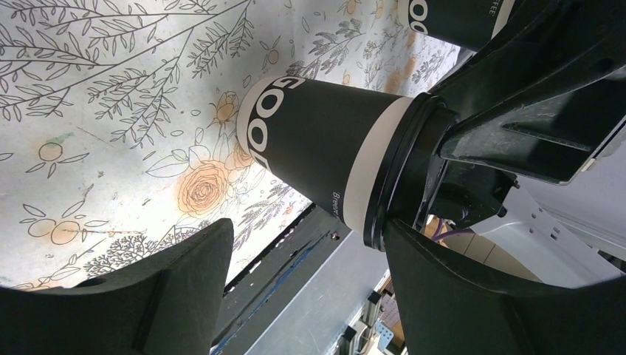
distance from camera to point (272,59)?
roughly 20.8 cm

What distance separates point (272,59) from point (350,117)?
roughly 8.0 cm

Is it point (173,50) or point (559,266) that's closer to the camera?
point (173,50)

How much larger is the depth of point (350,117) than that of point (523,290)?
roughly 10.3 cm

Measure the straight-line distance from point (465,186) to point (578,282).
roughly 15.7 cm

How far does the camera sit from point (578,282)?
roughly 34.2 cm

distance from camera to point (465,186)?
roughly 35.7 cm

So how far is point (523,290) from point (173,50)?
roughly 16.7 cm

